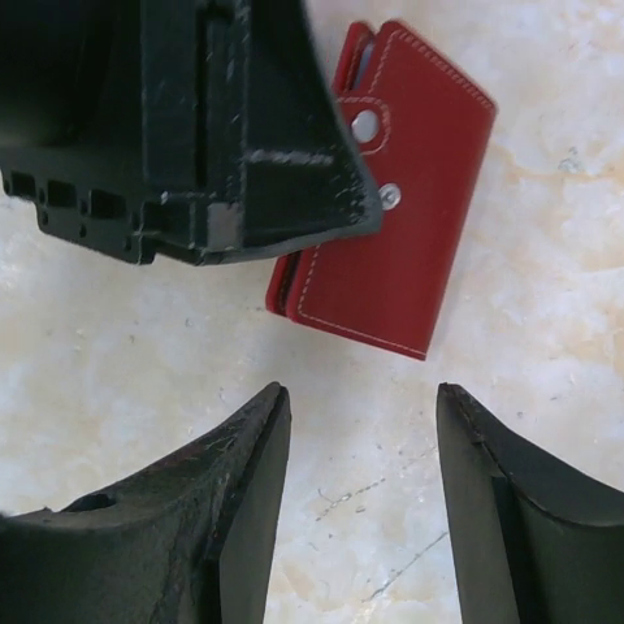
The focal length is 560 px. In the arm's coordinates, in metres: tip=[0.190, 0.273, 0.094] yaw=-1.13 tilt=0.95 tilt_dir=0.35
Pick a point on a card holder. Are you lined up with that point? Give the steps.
Card holder: at (401, 196)
Spot straight below the gripper: (344, 379)
Error right in the image ≈ 0.016 m
Error up in the image ≈ 0.065 m
Image right, in the arm's axes = (cos(yaw), sin(yaw)) = (cos(-1.13), sin(-1.13)) = (0.427, -0.904)
Image up, in the arm's axes = (-sin(yaw), cos(yaw)) = (0.904, 0.427)
Move = error right × image right + error up × image up = 0.016 × (0.427, -0.904) + 0.065 × (0.904, 0.427) = (0.066, 0.013) m
Target = tip + move = (0.190, 0.273) + (0.066, 0.013) = (0.256, 0.286) m
Distance to move = √(0.066² + 0.013²) = 0.067 m
Lined up (within 0.02 m)? 0.067 ≥ 0.02, so no
